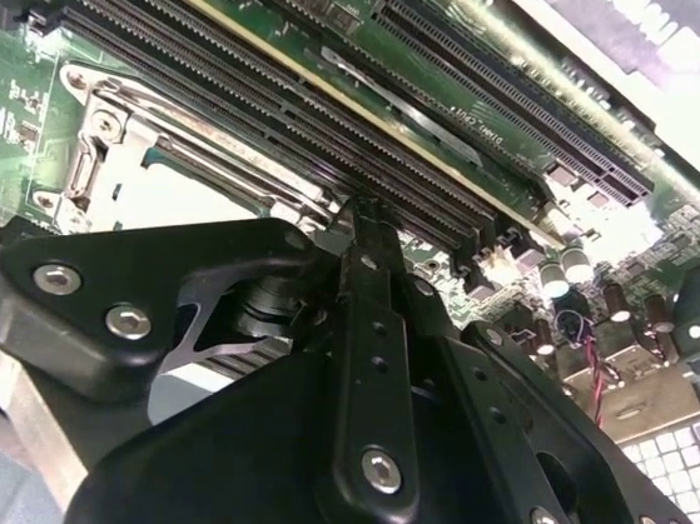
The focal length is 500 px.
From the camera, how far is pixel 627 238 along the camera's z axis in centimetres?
15.9

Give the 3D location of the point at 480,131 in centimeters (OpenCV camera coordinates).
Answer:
(3.6, -3.6, 13.9)

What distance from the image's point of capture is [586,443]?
9.3 cm

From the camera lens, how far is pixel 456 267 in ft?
0.523

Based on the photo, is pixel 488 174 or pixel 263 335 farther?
pixel 488 174

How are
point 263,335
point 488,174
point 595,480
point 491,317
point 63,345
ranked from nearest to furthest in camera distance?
1. point 63,345
2. point 595,480
3. point 263,335
4. point 488,174
5. point 491,317

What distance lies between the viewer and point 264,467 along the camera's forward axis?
0.064 m

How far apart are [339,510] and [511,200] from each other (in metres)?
0.101

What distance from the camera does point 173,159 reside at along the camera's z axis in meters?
0.149

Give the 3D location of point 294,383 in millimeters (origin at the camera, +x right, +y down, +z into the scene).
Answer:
(-9, 19, 79)

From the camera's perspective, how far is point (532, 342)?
18.6cm

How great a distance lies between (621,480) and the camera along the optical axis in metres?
0.086

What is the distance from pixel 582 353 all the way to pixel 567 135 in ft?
0.316

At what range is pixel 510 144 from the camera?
0.141 m

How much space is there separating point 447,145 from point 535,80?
0.027 metres

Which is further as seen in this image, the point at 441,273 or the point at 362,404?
the point at 441,273

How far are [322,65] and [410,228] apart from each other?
6.0cm

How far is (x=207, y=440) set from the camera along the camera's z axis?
6.3 centimetres

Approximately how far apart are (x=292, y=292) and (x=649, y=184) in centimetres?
10.0

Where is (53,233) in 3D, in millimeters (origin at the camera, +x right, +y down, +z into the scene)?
(-113, -11, 184)

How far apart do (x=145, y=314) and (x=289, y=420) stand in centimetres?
2.6

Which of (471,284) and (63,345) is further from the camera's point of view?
(471,284)

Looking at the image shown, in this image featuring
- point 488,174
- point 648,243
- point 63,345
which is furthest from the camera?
point 648,243
